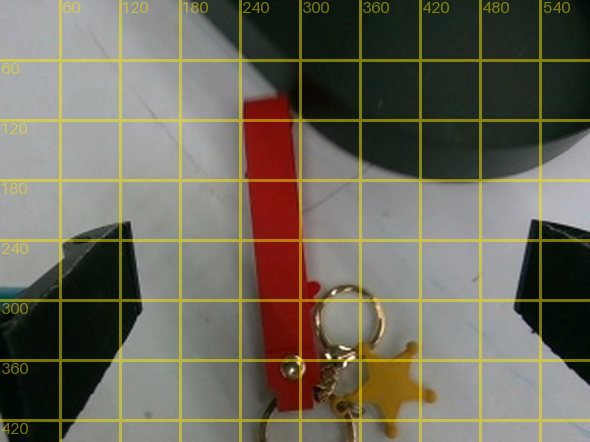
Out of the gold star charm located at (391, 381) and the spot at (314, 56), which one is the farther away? spot at (314, 56)
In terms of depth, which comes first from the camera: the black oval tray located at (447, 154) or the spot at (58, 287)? spot at (58, 287)
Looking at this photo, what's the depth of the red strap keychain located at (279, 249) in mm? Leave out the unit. 123
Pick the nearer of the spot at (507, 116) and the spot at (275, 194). spot at (275, 194)
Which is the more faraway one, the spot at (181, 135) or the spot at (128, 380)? spot at (181, 135)
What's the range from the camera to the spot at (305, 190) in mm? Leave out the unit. 145
